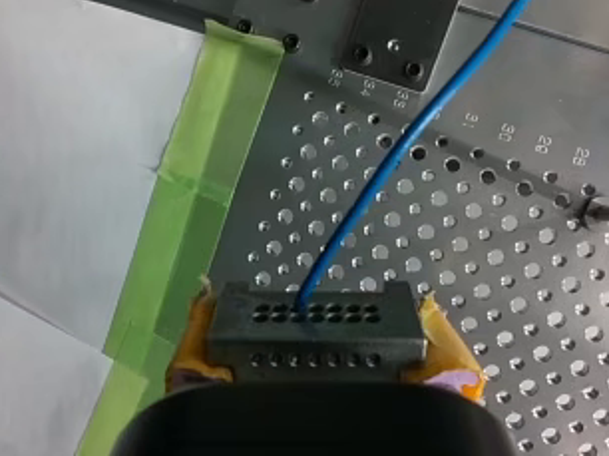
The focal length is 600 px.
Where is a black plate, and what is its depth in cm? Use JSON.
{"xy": [401, 22], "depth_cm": 33.3}
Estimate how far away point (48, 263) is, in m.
0.392
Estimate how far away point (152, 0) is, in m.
0.376
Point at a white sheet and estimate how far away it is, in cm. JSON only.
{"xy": [10, 178], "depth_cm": 39.8}
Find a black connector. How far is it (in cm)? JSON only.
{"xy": [317, 323], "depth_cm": 11.7}
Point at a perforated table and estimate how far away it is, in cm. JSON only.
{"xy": [502, 307], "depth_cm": 32.9}
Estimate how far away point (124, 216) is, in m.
0.377
